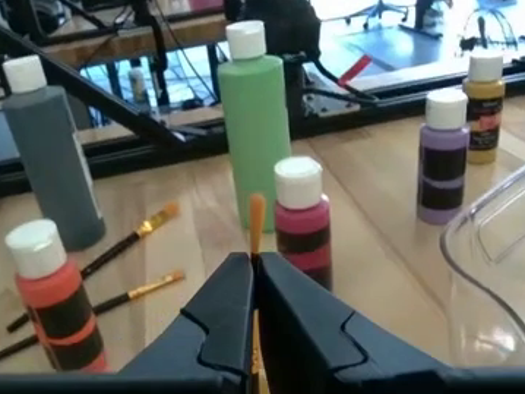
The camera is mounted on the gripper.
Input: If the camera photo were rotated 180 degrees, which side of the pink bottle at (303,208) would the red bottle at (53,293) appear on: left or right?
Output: Right
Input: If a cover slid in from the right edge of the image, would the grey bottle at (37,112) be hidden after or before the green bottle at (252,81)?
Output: After
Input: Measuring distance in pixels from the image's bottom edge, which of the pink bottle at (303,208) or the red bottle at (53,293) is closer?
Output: The red bottle
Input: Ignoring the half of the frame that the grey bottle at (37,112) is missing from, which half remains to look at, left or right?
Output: Left
